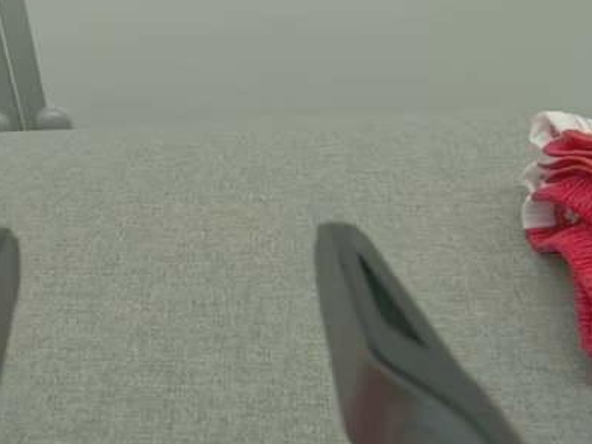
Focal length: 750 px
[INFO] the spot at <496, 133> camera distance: 17.5 inches.
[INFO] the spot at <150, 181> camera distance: 15.5 inches.
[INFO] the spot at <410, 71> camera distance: 31.8 inches.
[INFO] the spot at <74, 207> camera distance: 14.4 inches.
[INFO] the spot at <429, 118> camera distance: 18.4 inches.
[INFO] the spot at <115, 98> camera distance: 31.7 inches.
